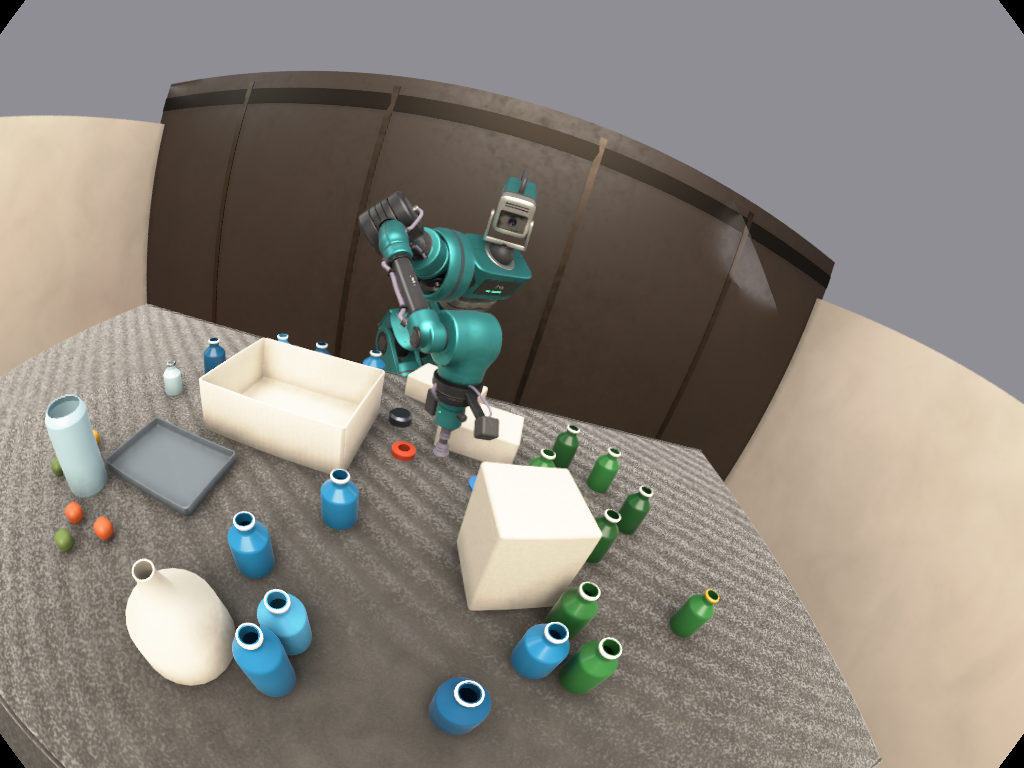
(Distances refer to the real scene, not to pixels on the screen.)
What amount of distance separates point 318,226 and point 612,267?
4.322 ft

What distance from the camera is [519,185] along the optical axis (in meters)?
0.921

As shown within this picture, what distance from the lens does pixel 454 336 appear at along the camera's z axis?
426 millimetres

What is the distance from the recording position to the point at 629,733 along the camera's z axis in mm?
252

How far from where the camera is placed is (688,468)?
0.827 m

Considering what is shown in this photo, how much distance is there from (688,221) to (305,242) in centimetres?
172.9

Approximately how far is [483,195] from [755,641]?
1611 millimetres

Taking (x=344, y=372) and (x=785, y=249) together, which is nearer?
(x=344, y=372)

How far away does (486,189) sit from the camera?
1.384 meters

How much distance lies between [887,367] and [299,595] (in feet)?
6.802

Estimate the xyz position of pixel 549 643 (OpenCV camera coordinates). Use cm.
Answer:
(3.5, 24.2, 28.9)

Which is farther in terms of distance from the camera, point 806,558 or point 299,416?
point 806,558

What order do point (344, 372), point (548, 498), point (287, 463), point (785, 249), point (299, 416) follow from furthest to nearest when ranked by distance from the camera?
point (785, 249) > point (344, 372) > point (287, 463) > point (299, 416) > point (548, 498)

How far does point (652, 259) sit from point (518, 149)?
0.746 m

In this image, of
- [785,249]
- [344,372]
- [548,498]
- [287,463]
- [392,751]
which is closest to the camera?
[392,751]

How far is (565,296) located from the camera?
1.581m

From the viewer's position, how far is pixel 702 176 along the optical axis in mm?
1347

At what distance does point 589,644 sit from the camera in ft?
0.986

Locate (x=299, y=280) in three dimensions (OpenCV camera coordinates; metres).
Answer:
(-0.991, -0.483, 1.504)

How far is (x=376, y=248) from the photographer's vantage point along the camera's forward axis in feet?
1.821

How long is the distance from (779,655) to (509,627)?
0.427m

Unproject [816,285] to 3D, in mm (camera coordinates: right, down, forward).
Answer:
(1692, -547, 1542)

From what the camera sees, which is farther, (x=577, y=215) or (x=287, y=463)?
(x=577, y=215)
